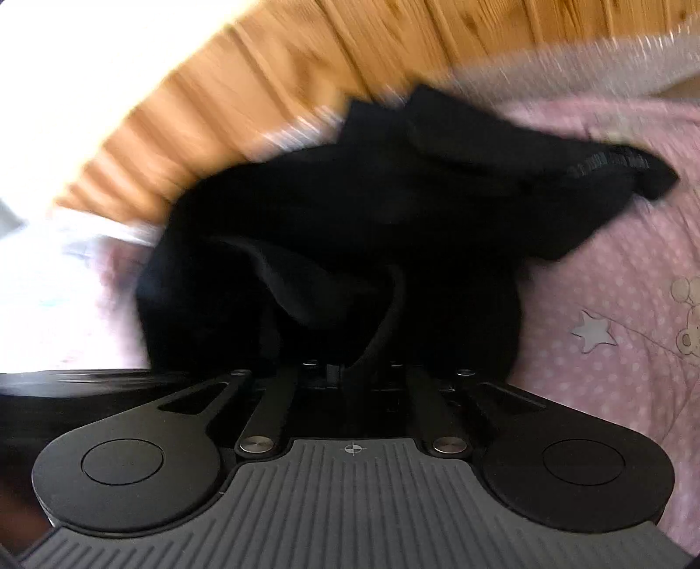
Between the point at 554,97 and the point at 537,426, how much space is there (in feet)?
0.962

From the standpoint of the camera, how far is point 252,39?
0.825ft

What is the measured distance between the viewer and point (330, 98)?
30.5cm

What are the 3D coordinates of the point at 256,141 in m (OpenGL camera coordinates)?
(-0.123, 0.157, -0.355)

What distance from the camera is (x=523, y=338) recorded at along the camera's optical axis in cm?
15.1

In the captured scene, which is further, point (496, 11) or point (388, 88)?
point (388, 88)

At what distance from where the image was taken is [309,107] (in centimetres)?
31.6

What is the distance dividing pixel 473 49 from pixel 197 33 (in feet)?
0.922

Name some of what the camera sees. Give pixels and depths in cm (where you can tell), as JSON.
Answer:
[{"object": "bunched black garment", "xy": [332, 228]}, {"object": "wooden headboard", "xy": [271, 88], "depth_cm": 29.9}]

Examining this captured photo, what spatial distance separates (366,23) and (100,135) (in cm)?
41.3

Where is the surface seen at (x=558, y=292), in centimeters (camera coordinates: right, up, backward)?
(11.2, -1.1, -15.8)

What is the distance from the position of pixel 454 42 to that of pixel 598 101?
145 mm

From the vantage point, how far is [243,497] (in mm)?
41

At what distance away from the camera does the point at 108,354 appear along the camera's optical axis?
35.1 centimetres

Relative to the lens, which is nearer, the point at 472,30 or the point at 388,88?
the point at 472,30

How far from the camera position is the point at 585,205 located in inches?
6.77

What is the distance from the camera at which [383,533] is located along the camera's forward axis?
3.6cm
